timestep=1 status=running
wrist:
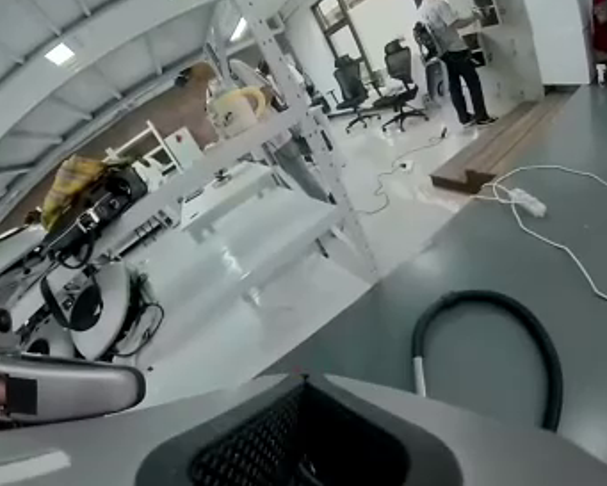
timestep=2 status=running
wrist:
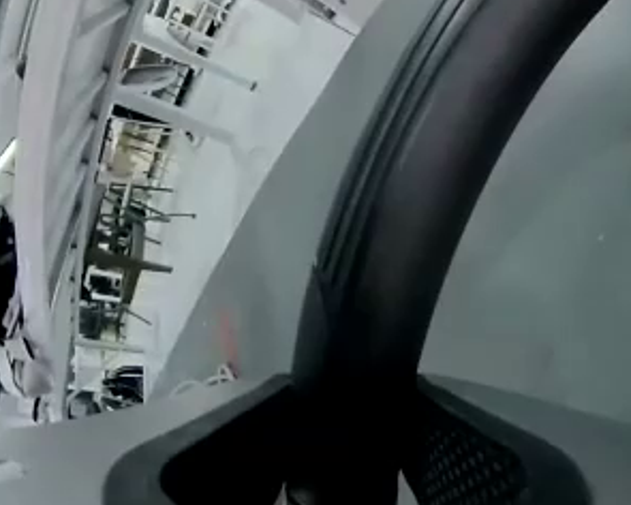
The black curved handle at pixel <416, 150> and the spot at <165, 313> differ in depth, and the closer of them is the black curved handle at pixel <416, 150>.
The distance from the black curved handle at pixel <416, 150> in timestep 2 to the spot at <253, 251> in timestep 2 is 43.7 centimeters.
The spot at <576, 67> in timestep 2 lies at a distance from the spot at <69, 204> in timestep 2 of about 121.5 centimeters.
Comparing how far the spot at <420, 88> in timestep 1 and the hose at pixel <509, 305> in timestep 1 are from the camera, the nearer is the hose at pixel <509, 305> in timestep 1.
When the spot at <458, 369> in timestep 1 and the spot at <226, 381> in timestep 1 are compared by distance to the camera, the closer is the spot at <458, 369> in timestep 1.
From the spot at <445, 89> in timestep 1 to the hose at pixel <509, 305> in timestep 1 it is 285.3 centimeters.
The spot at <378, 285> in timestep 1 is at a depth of 106.4 centimeters.
